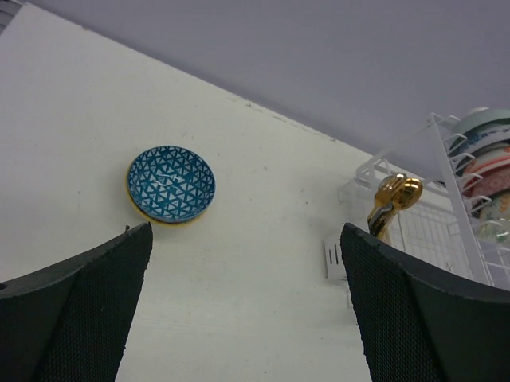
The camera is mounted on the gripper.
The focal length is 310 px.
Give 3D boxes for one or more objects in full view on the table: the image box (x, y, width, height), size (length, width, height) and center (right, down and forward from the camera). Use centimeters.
blue patterned bowl: [127, 146, 88, 78], [11.2, 10.8, 6.8], [-12.8, -0.1, 45.5] cm

